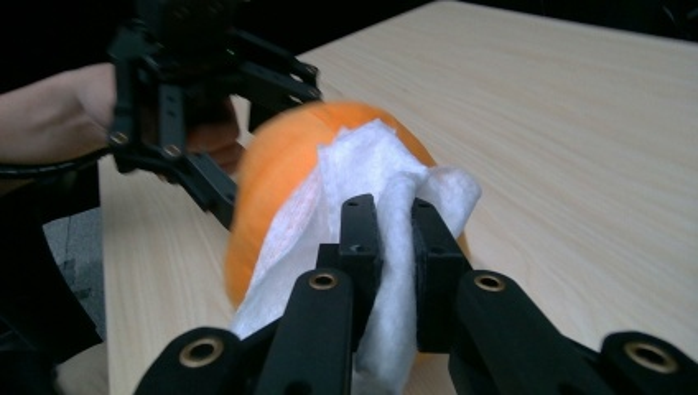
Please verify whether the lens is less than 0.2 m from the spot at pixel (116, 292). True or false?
False
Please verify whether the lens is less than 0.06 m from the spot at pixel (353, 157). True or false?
False
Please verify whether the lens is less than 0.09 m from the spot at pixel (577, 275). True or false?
False
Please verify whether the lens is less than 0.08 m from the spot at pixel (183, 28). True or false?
False
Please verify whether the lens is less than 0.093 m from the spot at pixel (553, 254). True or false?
False
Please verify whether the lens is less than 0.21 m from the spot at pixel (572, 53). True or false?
False
